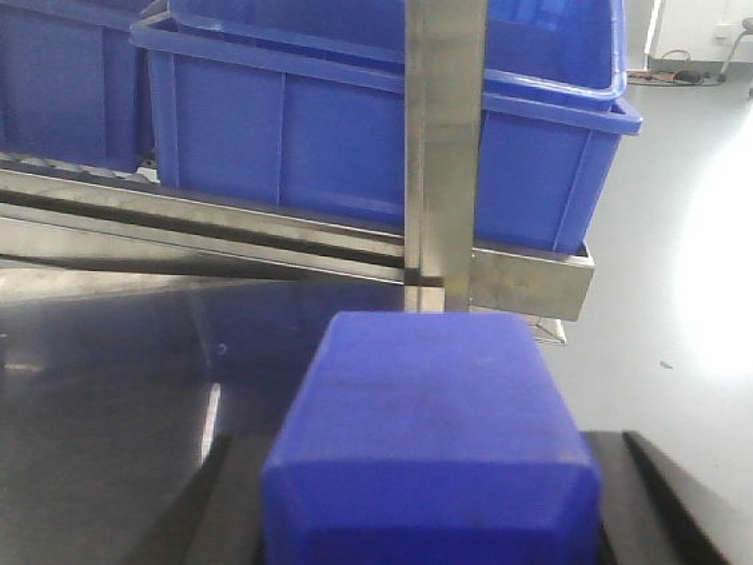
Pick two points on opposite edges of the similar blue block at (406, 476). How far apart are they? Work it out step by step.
Physical size: about 3.9 cm
Endpoints: (263, 476), (598, 476)
Apparent size = 598 - 263 = 335 px
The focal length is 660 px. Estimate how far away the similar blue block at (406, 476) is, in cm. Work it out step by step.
Distance = focal length * physical size / apparent size = 660 * 3.9 / 335 = 7.7 cm
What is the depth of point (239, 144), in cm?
63.1
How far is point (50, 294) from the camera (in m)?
0.584
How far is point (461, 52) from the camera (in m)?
0.513
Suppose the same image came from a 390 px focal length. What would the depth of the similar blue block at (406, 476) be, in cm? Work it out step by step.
Distance = focal length * physical size / apparent size = 390 * 3.9 / 335 = 4.5 cm
